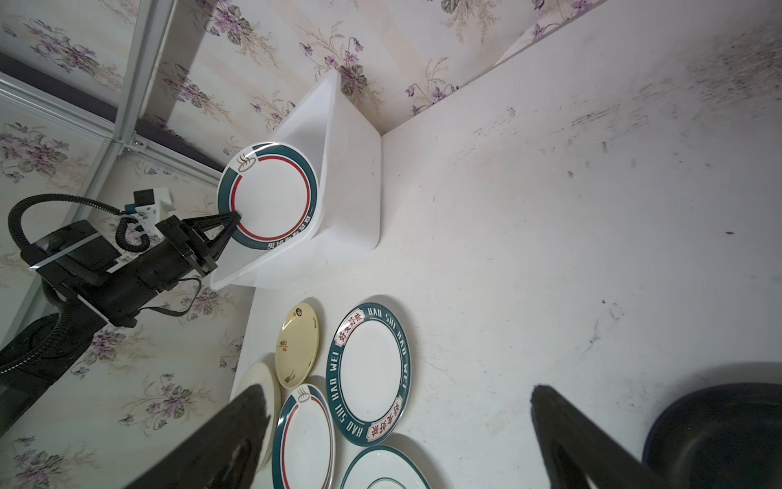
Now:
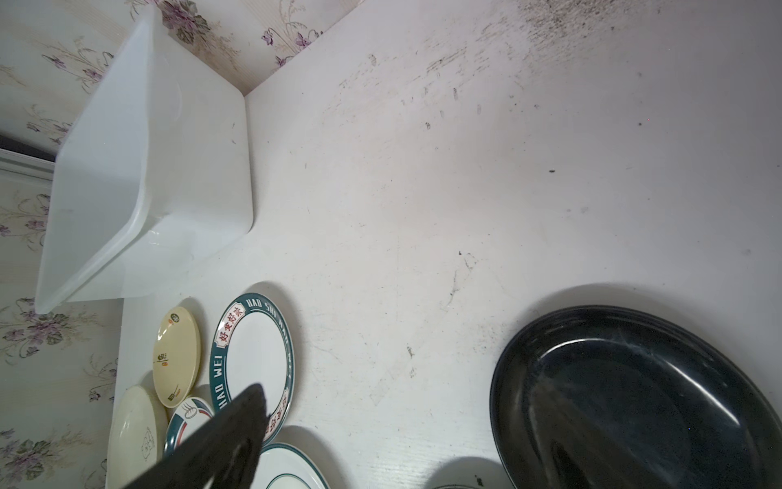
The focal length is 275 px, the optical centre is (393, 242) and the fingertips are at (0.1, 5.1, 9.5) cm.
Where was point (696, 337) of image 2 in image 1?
out of view
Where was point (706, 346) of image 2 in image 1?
out of view
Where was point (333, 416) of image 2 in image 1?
[443, 435]
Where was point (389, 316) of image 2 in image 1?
[514, 350]
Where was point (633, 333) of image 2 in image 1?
out of view
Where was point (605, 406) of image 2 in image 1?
out of view
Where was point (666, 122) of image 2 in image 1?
out of view
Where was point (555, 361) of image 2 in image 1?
[732, 442]
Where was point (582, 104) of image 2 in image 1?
[772, 167]
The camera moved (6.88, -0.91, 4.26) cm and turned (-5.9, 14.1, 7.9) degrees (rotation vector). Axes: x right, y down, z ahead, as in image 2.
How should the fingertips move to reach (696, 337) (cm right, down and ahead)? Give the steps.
Match in image 1: out of view, so can't triangulate
Depth by eye ≈ 16.4 cm
Right of the camera ≈ 18.2 cm
Down from the camera ≈ 5.3 cm
Offset = (right, down, depth) - fingertips = (18.2, 5.3, 16.4) - (0.1, 5.1, 9.5) = (18.1, 0.2, 6.9) cm
Would closing now pinch that exact spot? no
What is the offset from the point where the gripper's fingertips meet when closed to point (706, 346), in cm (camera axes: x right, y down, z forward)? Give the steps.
Match in image 1: out of view, so can't triangulate
Depth by eye ≈ 16.2 cm
Right of the camera ≈ 18.5 cm
Down from the camera ≈ 5.7 cm
Offset = (right, down, depth) - fingertips = (18.5, 5.7, 16.2) - (0.1, 5.1, 9.5) = (18.4, 0.6, 6.7) cm
Would closing now pinch that exact spot? no
